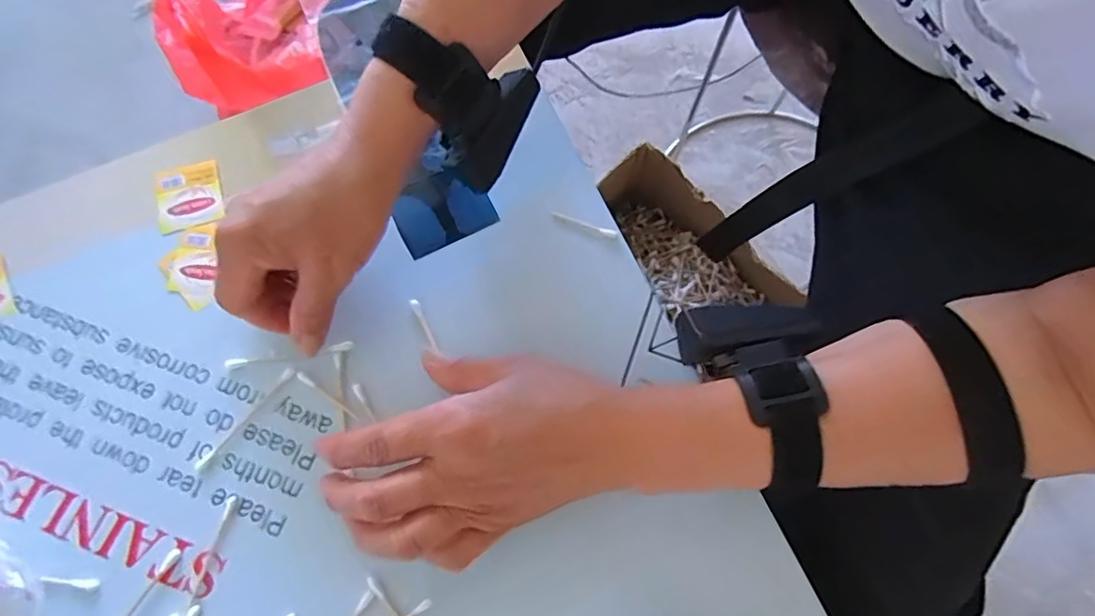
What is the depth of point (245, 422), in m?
0.324
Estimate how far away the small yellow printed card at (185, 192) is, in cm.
36.8
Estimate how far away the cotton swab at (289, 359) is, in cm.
33.5
